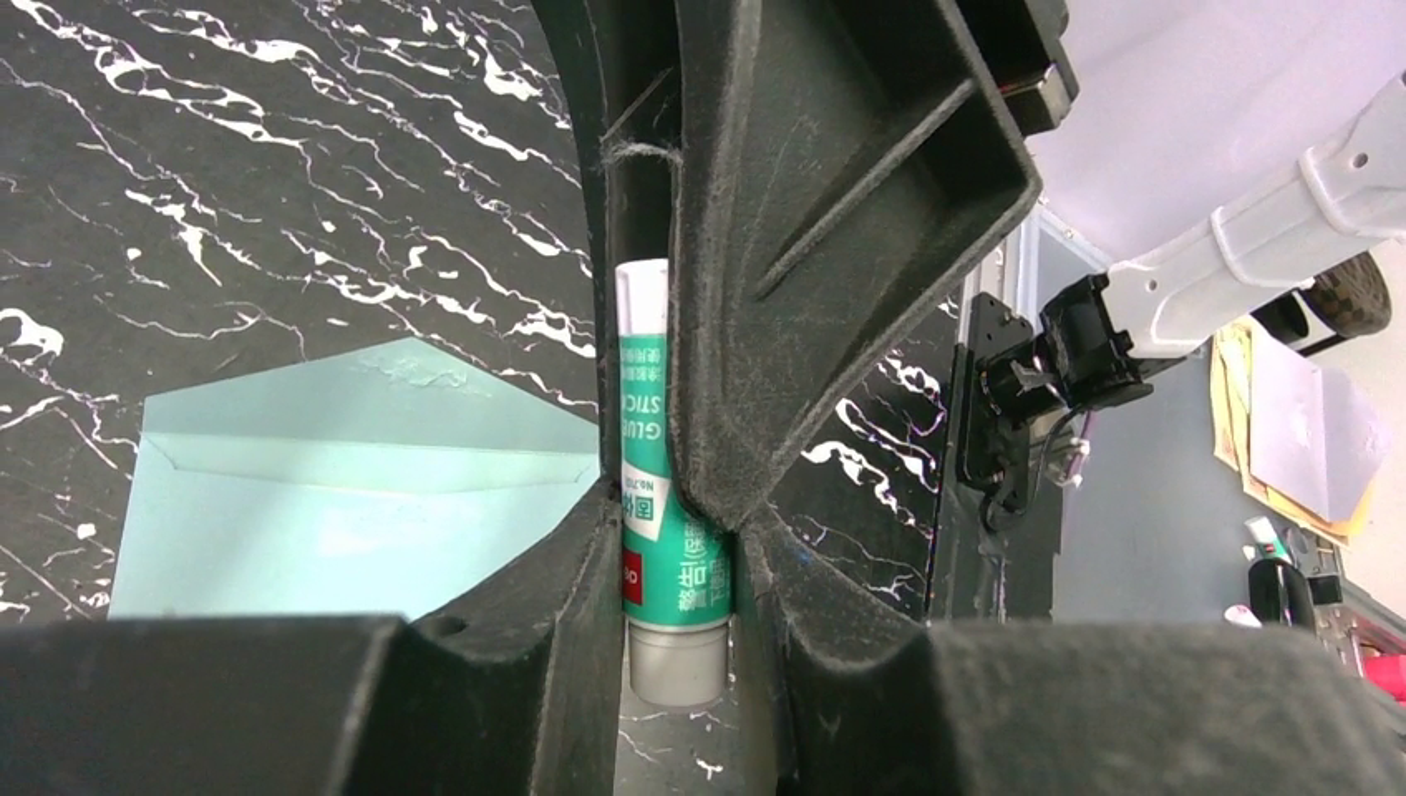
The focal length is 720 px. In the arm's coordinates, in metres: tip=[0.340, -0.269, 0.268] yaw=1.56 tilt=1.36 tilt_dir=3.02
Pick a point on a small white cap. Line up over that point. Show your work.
Small white cap: pixel (675, 659)
Spot straight below the gripper: (678, 490)
Offset right in the image ~ -0.009 m
Offset up in the image ~ -0.035 m
Image right, in the arm's axes = (cos(yaw), sin(yaw)) = (cos(1.56), sin(1.56)) = (0.011, 1.000)
Image up, in the arm's axes = (-sin(yaw), cos(yaw)) = (-1.000, 0.011)
Move = offset right * image right + offset up * image up = -0.009 * (0.011, 1.000) + (-0.035) * (-1.000, 0.011) = (0.035, -0.009) m
Target = tip + move = (0.340, -0.269) + (0.035, -0.009) = (0.375, -0.278) m
Length of the move = sqrt(0.035**2 + (-0.009)**2) = 0.036 m
Already lined up (within 0.02 m)? 0.036 >= 0.02, so no
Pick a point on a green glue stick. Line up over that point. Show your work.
Green glue stick: pixel (675, 548)
Spot straight below the gripper: (678, 490)
Offset right in the image ~ -0.013 m
Offset up in the image ~ -0.019 m
Image right, in the arm's axes = (cos(yaw), sin(yaw)) = (cos(1.56), sin(1.56)) = (0.011, 1.000)
Image up, in the arm's axes = (-sin(yaw), cos(yaw)) = (-1.000, 0.011)
Move = offset right * image right + offset up * image up = -0.013 * (0.011, 1.000) + (-0.019) * (-1.000, 0.011) = (0.019, -0.013) m
Target = tip + move = (0.340, -0.269) + (0.019, -0.013) = (0.359, -0.282) m
Length of the move = sqrt(0.019**2 + (-0.013)**2) = 0.023 m
Already lined up (within 0.02 m)? 0.023 >= 0.02, so no
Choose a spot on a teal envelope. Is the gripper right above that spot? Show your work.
Teal envelope: pixel (353, 476)
Spot straight below the gripper: (678, 490)
Offset right in the image ~ -0.057 m
Offset up in the image ~ 0.073 m
Image right, in the arm's axes = (cos(yaw), sin(yaw)) = (cos(1.56), sin(1.56)) = (0.011, 1.000)
Image up, in the arm's axes = (-sin(yaw), cos(yaw)) = (-1.000, 0.011)
Move = offset right * image right + offset up * image up = -0.057 * (0.011, 1.000) + 0.073 * (-1.000, 0.011) = (-0.074, -0.056) m
Target = tip + move = (0.340, -0.269) + (-0.074, -0.056) = (0.266, -0.325) m
Length of the move = sqrt((-0.074)**2 + (-0.056)**2) = 0.093 m
Lined up (within 0.02 m)? 0.093 >= 0.02, so no
